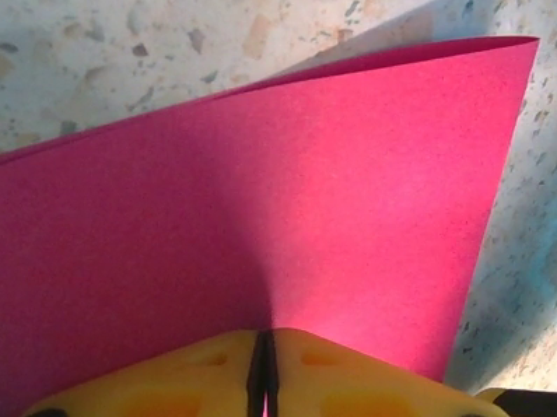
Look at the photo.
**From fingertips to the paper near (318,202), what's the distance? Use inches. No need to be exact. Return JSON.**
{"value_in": 1}

